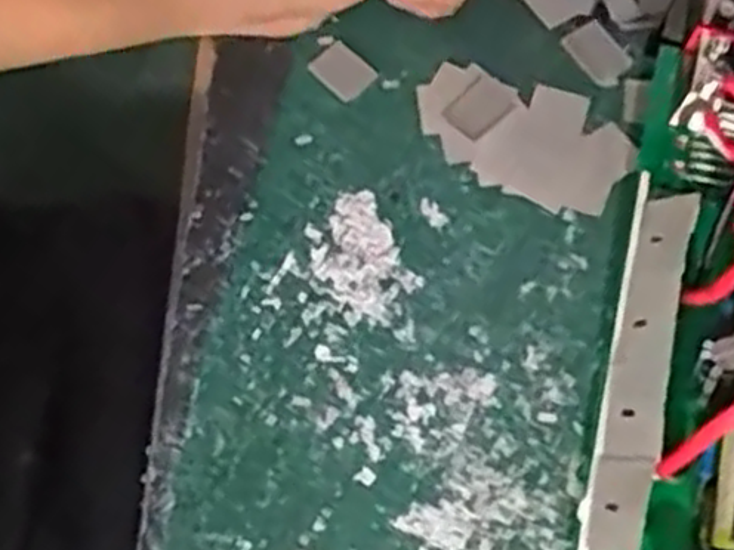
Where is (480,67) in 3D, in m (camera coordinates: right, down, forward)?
(0.045, -0.083, 0.400)

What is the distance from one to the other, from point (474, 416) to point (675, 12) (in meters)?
0.17

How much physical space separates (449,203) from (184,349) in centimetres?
11.4

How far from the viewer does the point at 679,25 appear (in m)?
0.38

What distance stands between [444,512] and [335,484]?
0.04 meters

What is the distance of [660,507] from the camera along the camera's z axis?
333 mm

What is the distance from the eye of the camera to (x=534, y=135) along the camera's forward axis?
0.39 m

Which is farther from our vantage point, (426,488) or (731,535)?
(426,488)

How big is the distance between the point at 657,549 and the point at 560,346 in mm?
76

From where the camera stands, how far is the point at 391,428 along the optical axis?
0.35 m

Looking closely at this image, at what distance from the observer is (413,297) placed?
36.6cm

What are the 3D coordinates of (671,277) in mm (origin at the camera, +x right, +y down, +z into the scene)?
(103, 1, 342)

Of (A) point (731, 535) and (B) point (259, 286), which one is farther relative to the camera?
(B) point (259, 286)

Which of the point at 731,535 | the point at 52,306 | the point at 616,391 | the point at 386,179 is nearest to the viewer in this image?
the point at 731,535

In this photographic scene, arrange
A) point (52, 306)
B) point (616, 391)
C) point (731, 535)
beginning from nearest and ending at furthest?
point (731, 535)
point (616, 391)
point (52, 306)

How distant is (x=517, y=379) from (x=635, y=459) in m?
0.05

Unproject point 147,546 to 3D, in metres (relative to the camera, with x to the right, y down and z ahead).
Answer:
(-0.075, 0.093, 0.335)

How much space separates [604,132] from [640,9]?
0.06 meters

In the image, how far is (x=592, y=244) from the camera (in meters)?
0.37

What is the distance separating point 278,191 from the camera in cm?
37.9

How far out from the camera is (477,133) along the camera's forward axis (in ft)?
1.26

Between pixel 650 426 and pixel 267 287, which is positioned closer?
pixel 650 426

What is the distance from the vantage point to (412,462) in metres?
0.34
